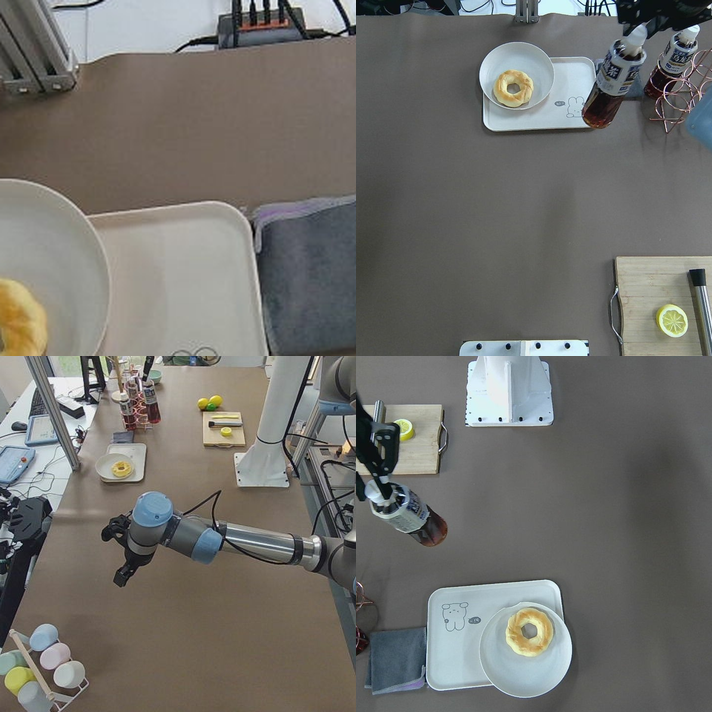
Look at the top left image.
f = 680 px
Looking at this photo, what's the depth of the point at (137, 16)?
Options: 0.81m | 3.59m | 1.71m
0.81m
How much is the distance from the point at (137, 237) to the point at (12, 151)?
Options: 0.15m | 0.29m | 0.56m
0.15m
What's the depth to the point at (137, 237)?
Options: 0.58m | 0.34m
0.58m
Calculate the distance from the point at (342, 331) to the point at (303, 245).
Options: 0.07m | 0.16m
0.07m
